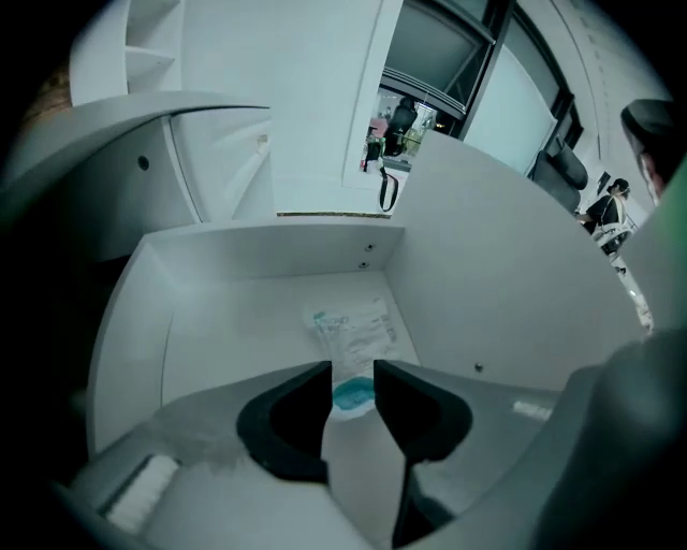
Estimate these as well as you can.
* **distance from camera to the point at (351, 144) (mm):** 775
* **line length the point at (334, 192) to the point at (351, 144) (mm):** 327
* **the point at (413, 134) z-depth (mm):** 1198
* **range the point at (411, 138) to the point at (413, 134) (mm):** 43
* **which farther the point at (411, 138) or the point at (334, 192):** point at (411, 138)
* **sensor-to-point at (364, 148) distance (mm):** 876
